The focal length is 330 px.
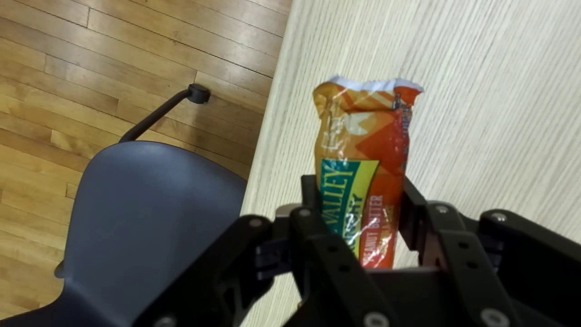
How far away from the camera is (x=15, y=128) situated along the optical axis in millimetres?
1087

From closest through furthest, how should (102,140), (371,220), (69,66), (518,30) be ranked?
(371,220) → (518,30) → (69,66) → (102,140)

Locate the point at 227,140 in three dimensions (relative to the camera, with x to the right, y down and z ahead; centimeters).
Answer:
(-21.3, -6.2, 106.4)

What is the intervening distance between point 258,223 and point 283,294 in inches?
10.47

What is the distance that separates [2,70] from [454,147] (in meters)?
1.29

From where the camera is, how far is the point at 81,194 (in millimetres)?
634

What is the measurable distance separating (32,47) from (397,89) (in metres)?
1.22

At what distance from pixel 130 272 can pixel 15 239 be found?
2.969 feet

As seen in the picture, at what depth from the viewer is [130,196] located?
63.0cm

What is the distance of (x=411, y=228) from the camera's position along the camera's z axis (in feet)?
0.45

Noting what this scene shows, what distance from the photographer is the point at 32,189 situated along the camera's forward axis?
3.817ft

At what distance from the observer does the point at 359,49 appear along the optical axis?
0.27 m

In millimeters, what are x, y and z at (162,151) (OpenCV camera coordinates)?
(-238, -16, 602)

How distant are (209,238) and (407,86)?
22.61 inches

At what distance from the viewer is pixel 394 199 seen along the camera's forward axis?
146mm

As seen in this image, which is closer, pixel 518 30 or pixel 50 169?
pixel 518 30

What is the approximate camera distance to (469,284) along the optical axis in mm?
79

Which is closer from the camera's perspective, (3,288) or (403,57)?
(403,57)

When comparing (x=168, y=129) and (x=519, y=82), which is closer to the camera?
(x=519, y=82)

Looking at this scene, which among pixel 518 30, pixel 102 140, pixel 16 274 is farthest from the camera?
pixel 16 274

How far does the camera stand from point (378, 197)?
0.14 metres

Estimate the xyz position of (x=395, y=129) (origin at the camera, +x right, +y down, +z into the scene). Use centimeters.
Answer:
(4.3, -1.3, 13.9)

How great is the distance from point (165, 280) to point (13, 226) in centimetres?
94.3
